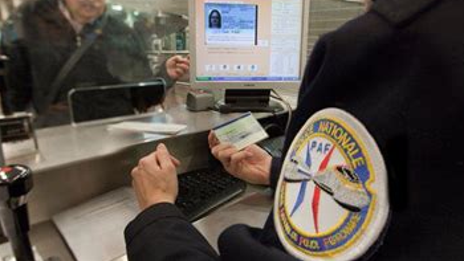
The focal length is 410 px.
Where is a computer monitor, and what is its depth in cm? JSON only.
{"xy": [247, 39], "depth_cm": 132.2}
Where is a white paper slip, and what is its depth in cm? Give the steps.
Location: (149, 127)
Opposite edges: (108, 126), (184, 127)
Apparent size = √((184 − 108)² + (127 − 126)²) = 76 px
Actual size ≈ 20.3 cm
Depth = focal length × actual size ÷ apparent size = 410 × 20.3 ÷ 76 = 109.5 cm
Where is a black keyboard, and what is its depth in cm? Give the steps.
Location: (206, 191)
Opposite edges: (175, 202), (241, 180)
Apparent size = √((241 − 175)² + (202 − 180)²) = 70 px
Actual size ≈ 16.3 cm
Depth = focal length × actual size ÷ apparent size = 410 × 16.3 ÷ 70 = 95.5 cm
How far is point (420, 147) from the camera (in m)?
0.493
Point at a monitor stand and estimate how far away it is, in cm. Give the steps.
Location: (248, 101)
Opposite edges: (218, 104), (281, 106)
Apparent size = √((281 − 218)² + (106 − 104)²) = 63 px
Actual size ≈ 21.8 cm
Depth = focal length × actual size ÷ apparent size = 410 × 21.8 ÷ 63 = 141.9 cm
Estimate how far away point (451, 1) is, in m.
0.485
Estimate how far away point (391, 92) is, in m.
0.499
